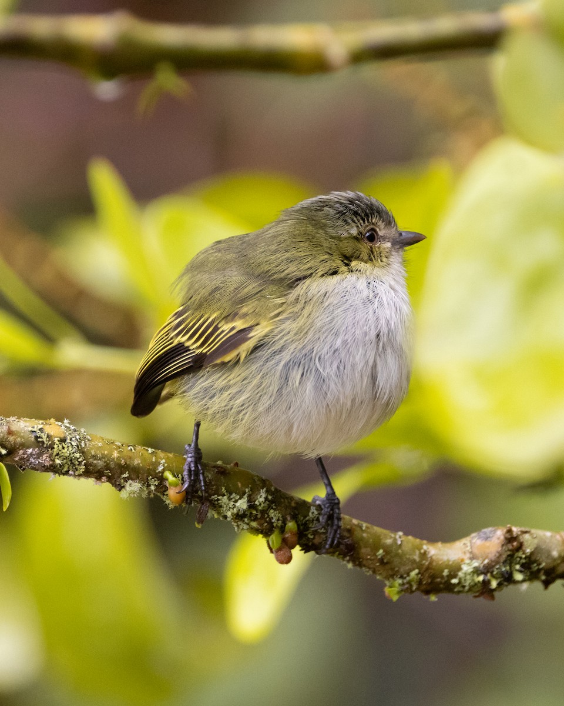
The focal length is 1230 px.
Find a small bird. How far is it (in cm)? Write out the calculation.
Location: (292, 335)
Opposite edges: (184, 488), (390, 214)
Size in pixels = sqrt((390 - 184)^2 + (488 - 214)^2) = 343 px
True size: about 8.3 cm
Distance = focal length * true size / size in pixels = 1230 * 8.3 / 343 = 29.8 cm
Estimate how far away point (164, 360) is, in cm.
30.8
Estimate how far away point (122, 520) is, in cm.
37.2
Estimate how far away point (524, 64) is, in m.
0.36
